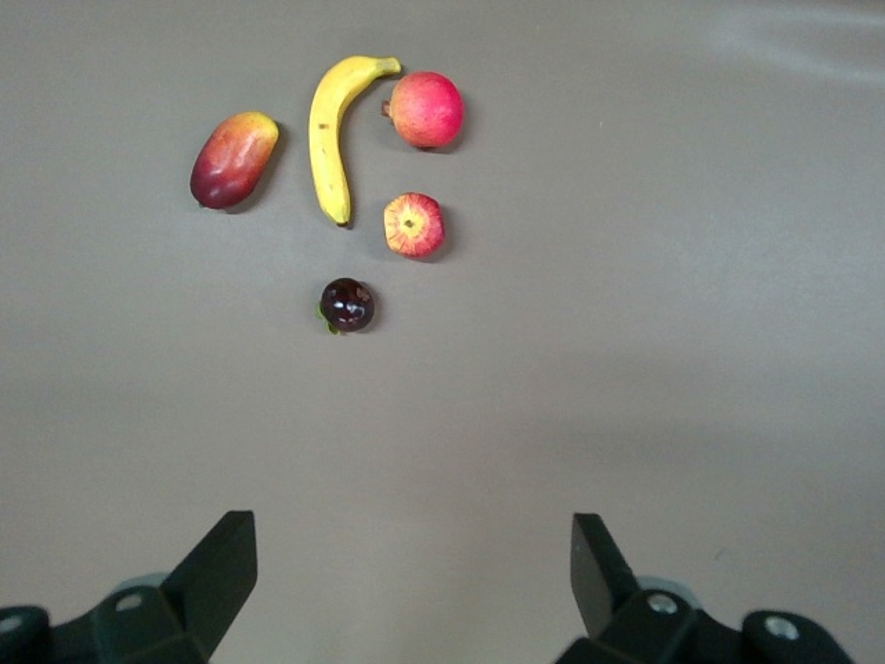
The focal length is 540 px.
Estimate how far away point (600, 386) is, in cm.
63.1
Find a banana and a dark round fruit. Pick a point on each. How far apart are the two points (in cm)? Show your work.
Banana: at (342, 83), depth ~ 57.6 cm
Dark round fruit: at (346, 303), depth ~ 58.7 cm
Offset in the image plane ~ 23.7 cm
Depth offset = 58.7 - 57.6 = 1.1 cm
Straight-line distance = sqrt(offset in the image plane**2 + depth offset**2) = sqrt(23.7**2 + 1.1**2) = 23.7 cm
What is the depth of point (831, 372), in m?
0.62
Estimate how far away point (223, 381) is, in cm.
65.3
